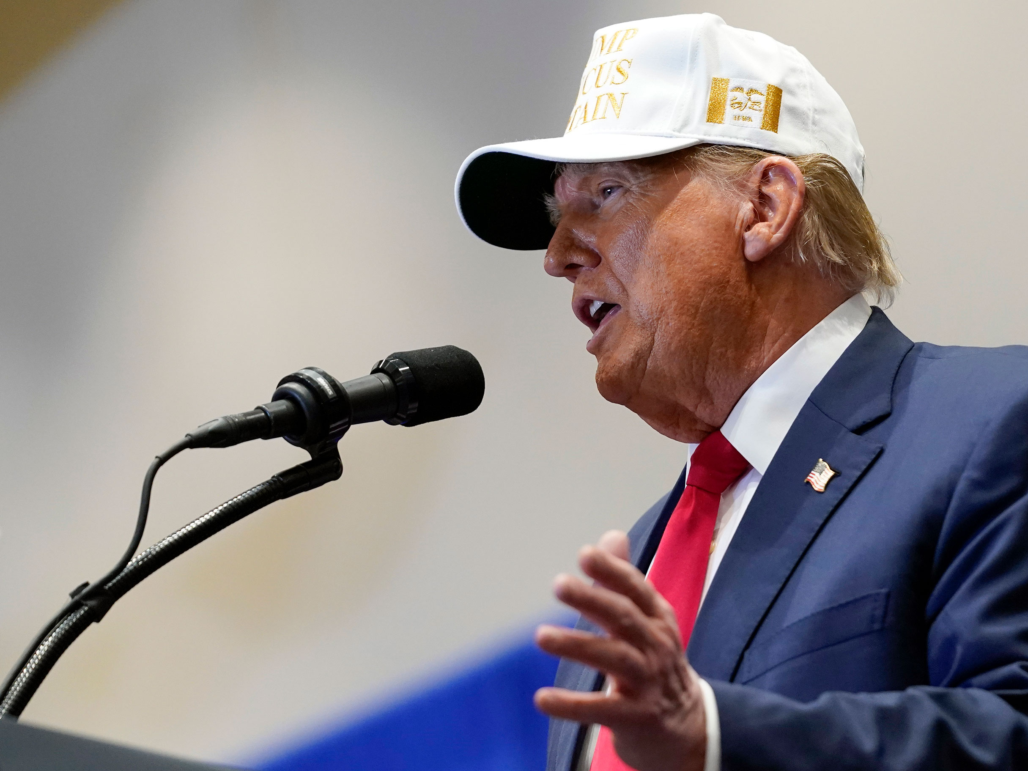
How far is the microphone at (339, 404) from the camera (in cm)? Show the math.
Edge pixels: (184, 436), (484, 386)
Real span across the line of sight ≈ 21.1 cm
Apparent span = √((484 - 184)² + (436 - 386)²) = 304 px
Focal length ≈ 8510 px
Depth = focal length × real span / apparent span = 8510 × 21.1 / 304 = 590.7 cm
